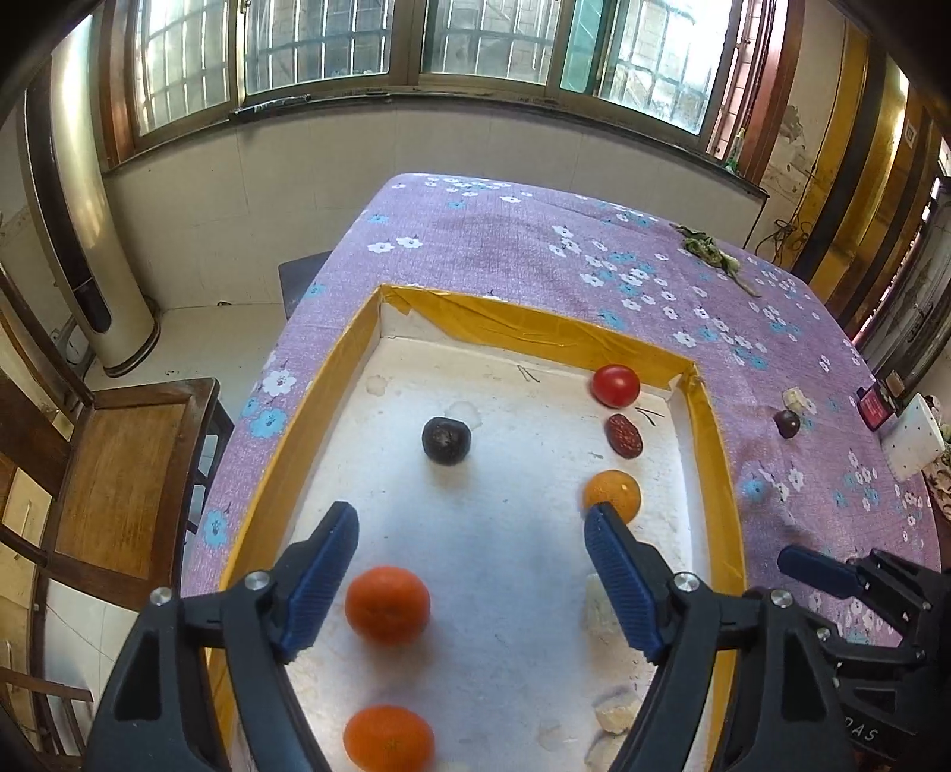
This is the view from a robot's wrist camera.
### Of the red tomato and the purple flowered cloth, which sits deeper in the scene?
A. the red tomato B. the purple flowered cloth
B

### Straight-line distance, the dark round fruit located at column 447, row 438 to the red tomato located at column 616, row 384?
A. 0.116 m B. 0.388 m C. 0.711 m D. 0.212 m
A

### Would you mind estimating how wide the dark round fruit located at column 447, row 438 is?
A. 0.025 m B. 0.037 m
A

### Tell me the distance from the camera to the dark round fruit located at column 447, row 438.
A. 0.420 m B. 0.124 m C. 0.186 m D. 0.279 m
C

